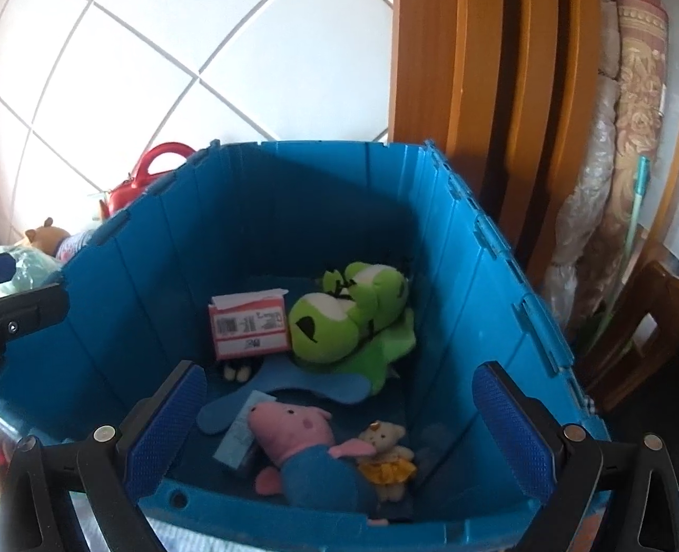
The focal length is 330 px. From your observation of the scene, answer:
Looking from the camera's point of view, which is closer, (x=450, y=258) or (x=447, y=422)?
(x=447, y=422)

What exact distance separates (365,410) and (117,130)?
33.83 inches

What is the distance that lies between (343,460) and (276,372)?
0.198 m

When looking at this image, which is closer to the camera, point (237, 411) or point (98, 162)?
point (237, 411)

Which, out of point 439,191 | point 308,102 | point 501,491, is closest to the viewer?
point 501,491

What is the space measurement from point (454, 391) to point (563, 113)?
685 mm

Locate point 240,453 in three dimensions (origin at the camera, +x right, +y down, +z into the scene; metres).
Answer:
(-0.123, 0.221, 0.347)

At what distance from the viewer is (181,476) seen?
13.66 inches

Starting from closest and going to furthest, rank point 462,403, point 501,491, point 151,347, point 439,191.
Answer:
1. point 501,491
2. point 462,403
3. point 151,347
4. point 439,191

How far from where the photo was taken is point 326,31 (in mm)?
558

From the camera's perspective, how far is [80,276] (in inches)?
9.27

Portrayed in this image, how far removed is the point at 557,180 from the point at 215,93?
84.1 centimetres

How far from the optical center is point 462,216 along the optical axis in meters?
0.325

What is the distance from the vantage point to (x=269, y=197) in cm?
60.8

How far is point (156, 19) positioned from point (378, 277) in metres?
0.767

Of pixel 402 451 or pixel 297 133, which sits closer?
pixel 402 451

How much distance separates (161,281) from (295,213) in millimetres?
315

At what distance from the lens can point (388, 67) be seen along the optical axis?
61.2 centimetres

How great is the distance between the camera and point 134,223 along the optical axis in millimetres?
318

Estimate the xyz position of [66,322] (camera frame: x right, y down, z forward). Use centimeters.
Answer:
(-24.4, 4.3, 21.2)

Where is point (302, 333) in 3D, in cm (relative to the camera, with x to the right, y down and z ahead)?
(-5.3, 8.1, 45.2)

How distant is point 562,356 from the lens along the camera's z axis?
5.90 inches

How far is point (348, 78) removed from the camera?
2.058ft
